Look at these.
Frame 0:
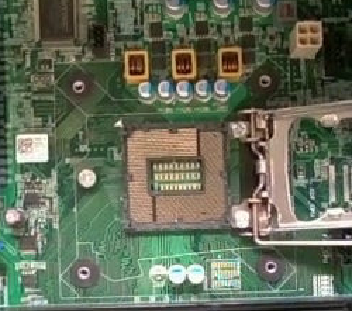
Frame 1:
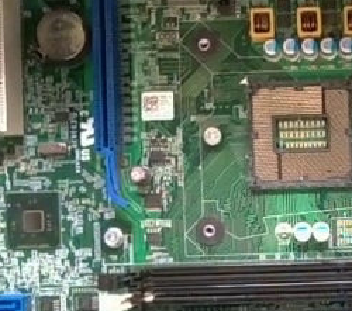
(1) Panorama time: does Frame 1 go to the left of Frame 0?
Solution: yes
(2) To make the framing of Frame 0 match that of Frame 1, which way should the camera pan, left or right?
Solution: left
